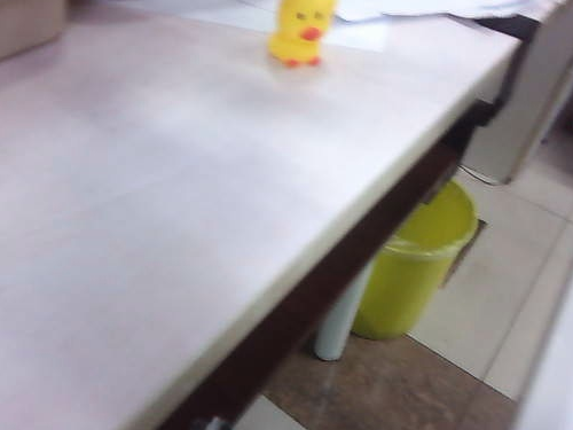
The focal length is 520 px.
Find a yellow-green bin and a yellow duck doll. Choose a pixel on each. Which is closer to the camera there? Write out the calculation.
Yellow-green bin: pixel (416, 258), depth ≈ 87.6 cm
Yellow duck doll: pixel (306, 5), depth ≈ 32.9 cm
Depths: 32.9 < 87.6
Closer to the camera: yellow duck doll
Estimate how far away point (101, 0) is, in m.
0.41
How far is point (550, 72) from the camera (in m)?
1.27
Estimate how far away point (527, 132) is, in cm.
137.4
